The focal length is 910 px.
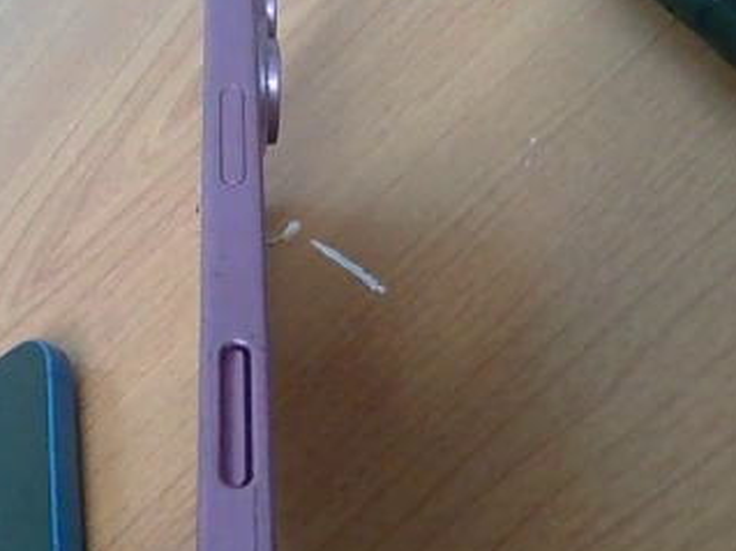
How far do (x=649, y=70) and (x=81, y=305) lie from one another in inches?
5.44

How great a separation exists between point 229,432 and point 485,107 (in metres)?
0.11

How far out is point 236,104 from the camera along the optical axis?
119mm

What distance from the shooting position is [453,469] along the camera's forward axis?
0.15 meters

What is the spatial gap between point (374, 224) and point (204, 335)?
0.09m

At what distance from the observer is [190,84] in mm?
239

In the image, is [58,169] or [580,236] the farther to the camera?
[58,169]

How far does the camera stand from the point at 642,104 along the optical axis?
16.0 centimetres

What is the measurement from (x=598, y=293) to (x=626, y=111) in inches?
1.32

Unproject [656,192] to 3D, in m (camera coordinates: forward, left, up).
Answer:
(0.151, -0.044, 0.012)

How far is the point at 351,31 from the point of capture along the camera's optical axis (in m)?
0.21

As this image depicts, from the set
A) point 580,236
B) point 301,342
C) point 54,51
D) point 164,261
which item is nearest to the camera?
point 580,236

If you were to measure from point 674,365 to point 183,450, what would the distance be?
9.5 centimetres

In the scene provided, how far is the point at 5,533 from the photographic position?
0.18 meters

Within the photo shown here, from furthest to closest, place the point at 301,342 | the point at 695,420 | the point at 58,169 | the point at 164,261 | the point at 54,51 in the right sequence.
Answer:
the point at 54,51 → the point at 58,169 → the point at 164,261 → the point at 301,342 → the point at 695,420

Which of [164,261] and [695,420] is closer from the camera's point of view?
[695,420]

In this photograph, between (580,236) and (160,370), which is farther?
(160,370)

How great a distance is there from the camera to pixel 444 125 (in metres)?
0.18

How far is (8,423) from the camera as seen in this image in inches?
7.84

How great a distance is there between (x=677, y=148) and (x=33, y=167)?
189 mm

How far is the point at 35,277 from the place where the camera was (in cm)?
24.0

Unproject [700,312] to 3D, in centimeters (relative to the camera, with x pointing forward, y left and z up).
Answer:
(13.8, -4.7, -0.6)

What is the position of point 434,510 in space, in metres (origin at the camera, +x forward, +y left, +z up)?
(0.144, -0.011, -0.038)
